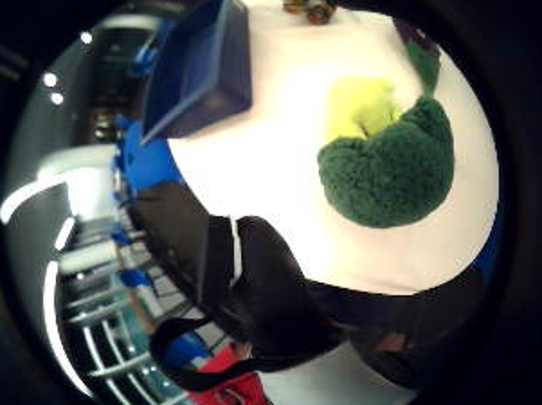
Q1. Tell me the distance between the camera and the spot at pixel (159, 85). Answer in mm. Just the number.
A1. 174

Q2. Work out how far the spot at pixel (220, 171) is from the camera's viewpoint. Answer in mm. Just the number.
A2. 228

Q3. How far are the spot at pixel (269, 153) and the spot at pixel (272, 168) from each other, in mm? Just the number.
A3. 21

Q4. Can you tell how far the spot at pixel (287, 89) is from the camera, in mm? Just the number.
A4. 159

